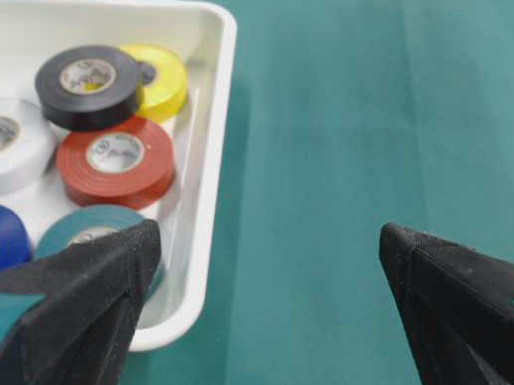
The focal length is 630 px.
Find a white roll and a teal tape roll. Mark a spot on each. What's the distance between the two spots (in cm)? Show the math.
White roll: at (1, 141), depth ≈ 41.6 cm
Teal tape roll: at (94, 222), depth ≈ 37.6 cm
Offset across the image ≈ 8.9 cm
Depth offset = 41.6 - 37.6 = 4.0 cm
Total distance = √(offset across the image² + depth offset²) = √(8.9² + 4.0²) = 9.8 cm
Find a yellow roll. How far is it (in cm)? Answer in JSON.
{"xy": [164, 76], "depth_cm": 45.8}
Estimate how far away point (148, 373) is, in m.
0.336
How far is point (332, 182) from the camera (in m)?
0.427
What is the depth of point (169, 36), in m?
0.489
